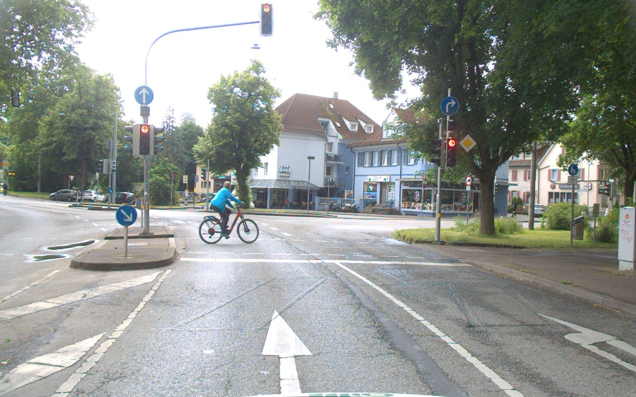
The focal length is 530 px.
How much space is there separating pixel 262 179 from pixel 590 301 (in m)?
59.7

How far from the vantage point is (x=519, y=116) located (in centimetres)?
2036

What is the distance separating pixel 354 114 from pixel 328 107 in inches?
164

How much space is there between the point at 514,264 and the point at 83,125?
71.2m

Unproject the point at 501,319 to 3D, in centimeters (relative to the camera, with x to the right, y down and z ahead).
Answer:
(227, 151, 682)

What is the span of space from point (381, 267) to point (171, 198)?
41.1 metres

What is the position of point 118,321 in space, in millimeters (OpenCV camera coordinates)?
(-2424, 1428, 6331)

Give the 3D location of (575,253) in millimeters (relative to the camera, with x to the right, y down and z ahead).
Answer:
(8138, 1788, 17221)

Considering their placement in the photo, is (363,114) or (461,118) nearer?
(461,118)

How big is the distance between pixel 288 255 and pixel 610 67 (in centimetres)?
936

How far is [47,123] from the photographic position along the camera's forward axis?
7422 cm

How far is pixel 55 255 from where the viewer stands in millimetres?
12867

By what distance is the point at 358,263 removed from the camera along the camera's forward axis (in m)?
12.1

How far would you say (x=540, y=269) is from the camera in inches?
450

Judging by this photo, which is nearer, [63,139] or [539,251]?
[539,251]

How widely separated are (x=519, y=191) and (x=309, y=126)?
2843 cm

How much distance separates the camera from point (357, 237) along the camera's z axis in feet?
67.2

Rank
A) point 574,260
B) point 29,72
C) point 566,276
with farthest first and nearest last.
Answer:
point 29,72 > point 574,260 > point 566,276

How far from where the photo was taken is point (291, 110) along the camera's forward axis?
67.4m

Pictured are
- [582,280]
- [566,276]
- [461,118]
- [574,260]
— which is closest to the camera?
[582,280]

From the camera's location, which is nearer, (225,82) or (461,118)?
(461,118)

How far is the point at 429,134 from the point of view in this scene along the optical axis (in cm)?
2192

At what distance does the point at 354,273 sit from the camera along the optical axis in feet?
34.1
